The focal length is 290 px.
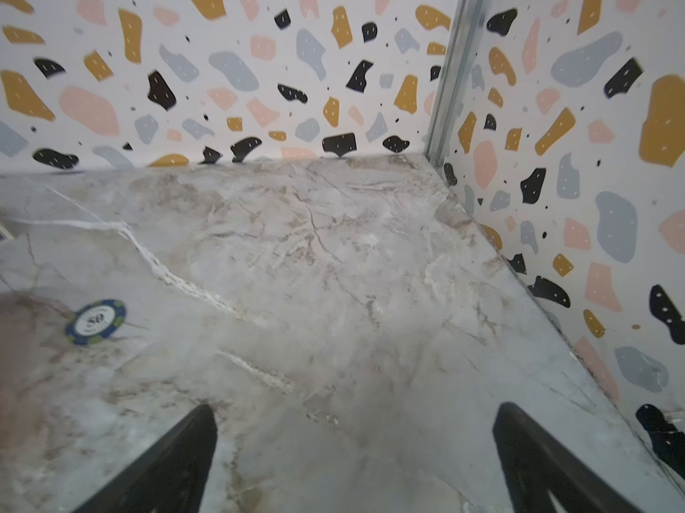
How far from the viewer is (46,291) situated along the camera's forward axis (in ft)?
0.877

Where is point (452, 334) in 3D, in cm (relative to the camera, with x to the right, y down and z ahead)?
(9.8, 6.4, 25.1)

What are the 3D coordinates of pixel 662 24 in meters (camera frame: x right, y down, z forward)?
(0.242, -0.163, 0.204)

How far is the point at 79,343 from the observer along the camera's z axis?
0.234 metres

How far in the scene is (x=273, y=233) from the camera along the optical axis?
1.078ft

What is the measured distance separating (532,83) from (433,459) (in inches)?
14.50

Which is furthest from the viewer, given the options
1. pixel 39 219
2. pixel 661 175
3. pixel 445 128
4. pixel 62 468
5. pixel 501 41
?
pixel 445 128

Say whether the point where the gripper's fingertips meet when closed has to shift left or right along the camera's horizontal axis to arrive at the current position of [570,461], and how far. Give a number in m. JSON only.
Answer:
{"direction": "right", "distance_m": 0.049}

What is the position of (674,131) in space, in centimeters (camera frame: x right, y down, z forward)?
(25.0, -8.8, 20.4)

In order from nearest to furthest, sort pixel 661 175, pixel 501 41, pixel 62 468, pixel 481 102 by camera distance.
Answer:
pixel 62 468 → pixel 661 175 → pixel 501 41 → pixel 481 102

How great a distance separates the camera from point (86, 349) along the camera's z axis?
23.3 cm

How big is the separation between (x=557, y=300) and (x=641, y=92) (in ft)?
0.633

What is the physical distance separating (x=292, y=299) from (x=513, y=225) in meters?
0.292

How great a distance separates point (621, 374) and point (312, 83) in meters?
0.473

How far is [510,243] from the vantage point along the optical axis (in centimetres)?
37.0

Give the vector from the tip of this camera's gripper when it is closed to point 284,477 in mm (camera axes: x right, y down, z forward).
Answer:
(-41, 78, 86)

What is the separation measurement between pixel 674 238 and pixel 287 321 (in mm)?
315

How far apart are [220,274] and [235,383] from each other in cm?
10.6

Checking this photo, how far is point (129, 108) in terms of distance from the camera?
39.3 cm

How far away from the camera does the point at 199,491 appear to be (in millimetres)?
89

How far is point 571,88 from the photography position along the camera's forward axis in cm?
27.4

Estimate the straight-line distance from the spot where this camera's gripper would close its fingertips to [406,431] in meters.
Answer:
0.128

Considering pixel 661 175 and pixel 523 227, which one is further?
pixel 523 227

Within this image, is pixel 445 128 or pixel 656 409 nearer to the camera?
pixel 656 409

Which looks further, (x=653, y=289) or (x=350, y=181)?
(x=350, y=181)

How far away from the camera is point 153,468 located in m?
0.071

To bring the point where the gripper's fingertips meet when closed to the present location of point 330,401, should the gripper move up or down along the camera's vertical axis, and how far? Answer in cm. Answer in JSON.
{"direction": "down", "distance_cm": 4.8}
